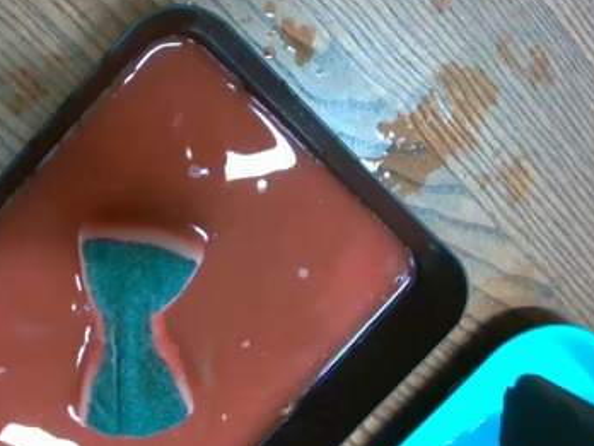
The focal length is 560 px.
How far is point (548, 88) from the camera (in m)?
0.279
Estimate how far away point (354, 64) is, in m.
0.258
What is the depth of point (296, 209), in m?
0.262
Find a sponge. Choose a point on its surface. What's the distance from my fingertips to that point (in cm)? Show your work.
Where the fingertips would meet: pixel (230, 399), depth ≈ 9.5 cm
Sponge: pixel (140, 262), depth ≈ 22.6 cm
Forward = object depth − fingertip depth = 22.6 − 9.5 = 13.1 cm
Right of the fingertips ≈ -3.8 cm
Down from the fingertips ≈ -1.0 cm
Straight-line distance = √(forward² + right² + down²) = √(13.1² + (-3.8)² + (-1.0)²) = 13.7 cm
